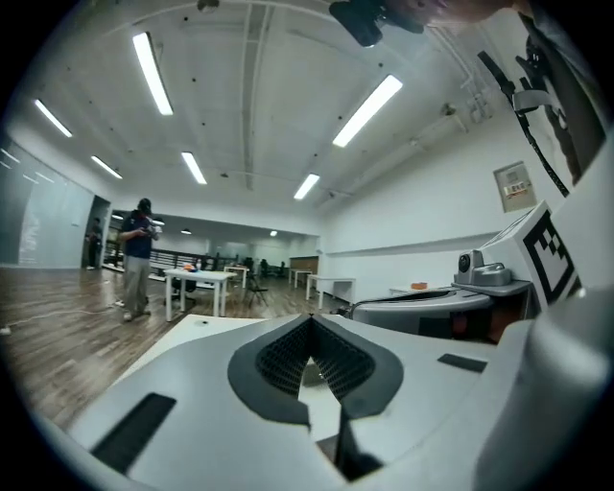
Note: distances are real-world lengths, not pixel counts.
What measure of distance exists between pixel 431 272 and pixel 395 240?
2.871ft

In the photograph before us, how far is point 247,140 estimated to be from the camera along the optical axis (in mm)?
2468

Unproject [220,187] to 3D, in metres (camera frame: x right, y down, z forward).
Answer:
(-2.843, -1.781, 4.079)

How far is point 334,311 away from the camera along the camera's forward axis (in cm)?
271.1

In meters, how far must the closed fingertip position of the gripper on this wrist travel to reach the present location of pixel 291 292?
4.92

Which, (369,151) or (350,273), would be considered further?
(350,273)

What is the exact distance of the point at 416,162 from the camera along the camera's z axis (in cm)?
210.0

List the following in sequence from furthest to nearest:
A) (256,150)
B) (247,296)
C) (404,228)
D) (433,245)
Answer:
(247,296), (256,150), (404,228), (433,245)

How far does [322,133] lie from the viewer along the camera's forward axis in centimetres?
236.7

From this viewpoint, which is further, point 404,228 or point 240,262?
point 240,262

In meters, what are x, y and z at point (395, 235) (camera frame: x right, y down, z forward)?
(1.639, -0.143, 2.522)

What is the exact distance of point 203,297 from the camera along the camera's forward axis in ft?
9.44

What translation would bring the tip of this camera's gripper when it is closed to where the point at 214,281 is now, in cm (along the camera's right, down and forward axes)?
(-130.3, 47.5, 164.7)

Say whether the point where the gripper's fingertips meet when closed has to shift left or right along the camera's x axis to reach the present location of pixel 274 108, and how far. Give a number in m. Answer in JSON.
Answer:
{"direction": "left", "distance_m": 0.579}

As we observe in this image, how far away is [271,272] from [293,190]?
11.346 ft

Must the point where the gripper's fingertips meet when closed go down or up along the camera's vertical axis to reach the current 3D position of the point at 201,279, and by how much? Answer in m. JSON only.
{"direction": "down", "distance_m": 0.445}

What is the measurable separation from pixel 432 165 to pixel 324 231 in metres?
3.82

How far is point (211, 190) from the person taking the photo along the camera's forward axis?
3.97 meters

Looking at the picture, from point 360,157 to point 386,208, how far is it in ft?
3.96

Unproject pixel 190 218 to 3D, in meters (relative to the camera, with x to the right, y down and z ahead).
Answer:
(-3.616, -0.759, 3.695)

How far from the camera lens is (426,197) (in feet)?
6.43

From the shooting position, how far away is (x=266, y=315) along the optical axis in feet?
8.25

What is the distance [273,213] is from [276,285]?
9.842 feet

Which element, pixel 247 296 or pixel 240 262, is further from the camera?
pixel 240 262

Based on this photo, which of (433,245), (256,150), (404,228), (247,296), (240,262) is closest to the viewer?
(433,245)

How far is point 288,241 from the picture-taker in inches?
253.37

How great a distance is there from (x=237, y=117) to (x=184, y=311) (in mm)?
3614
